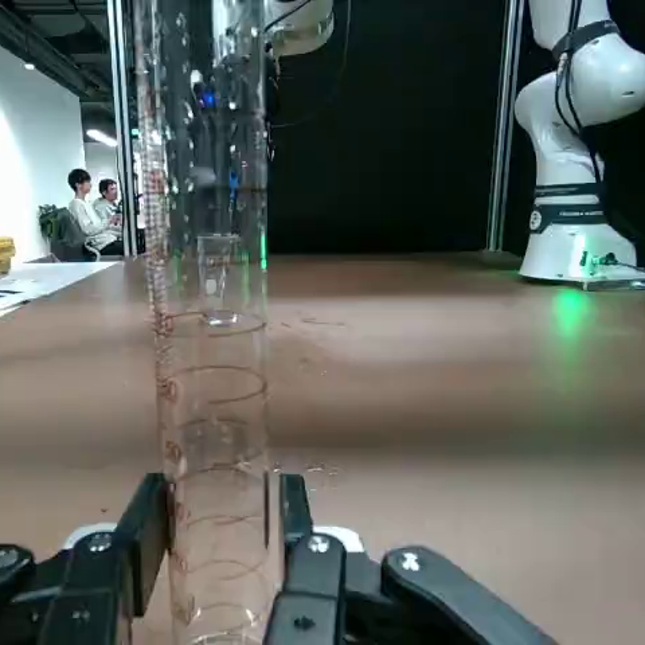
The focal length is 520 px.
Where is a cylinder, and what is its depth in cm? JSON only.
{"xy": [199, 47], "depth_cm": 11.9}
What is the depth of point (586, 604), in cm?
21.1
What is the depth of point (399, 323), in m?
0.710
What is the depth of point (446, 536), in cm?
25.6
